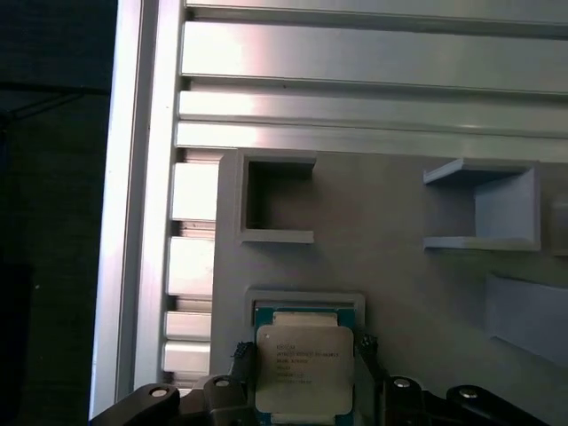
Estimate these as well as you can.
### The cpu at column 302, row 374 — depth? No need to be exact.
15 centimetres

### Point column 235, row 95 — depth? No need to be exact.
19 centimetres

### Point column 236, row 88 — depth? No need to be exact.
20 centimetres

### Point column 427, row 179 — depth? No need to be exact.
18 centimetres

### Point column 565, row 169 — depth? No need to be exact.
19 centimetres

